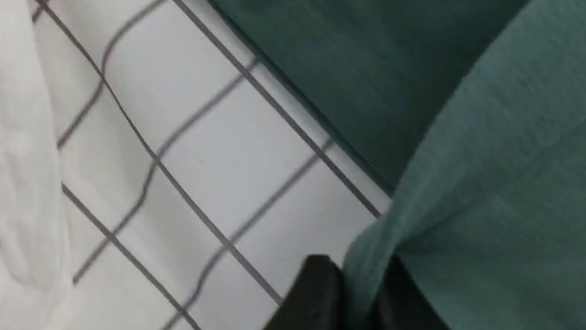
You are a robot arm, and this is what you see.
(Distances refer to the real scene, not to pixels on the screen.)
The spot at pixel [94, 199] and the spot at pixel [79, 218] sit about 1.0 cm from each other.
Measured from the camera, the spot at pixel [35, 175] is 27.2 cm away.
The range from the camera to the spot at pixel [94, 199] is 28.4 cm.
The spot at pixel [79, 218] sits 28.3 cm from the camera.
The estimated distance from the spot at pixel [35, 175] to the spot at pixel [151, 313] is 7.3 cm.
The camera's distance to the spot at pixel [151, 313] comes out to 28.4 cm.
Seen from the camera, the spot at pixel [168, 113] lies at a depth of 26.2 cm.
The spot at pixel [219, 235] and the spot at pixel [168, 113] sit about 5.1 cm from each other.
